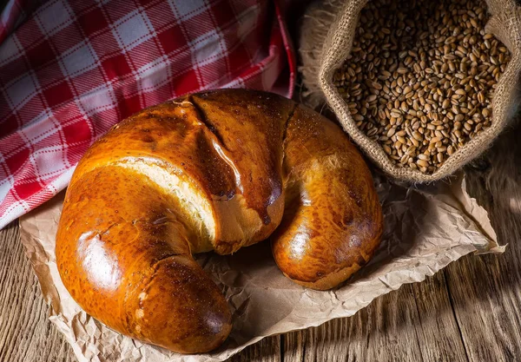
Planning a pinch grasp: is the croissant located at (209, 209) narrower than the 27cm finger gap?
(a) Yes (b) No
a
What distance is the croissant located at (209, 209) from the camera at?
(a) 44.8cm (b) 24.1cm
a
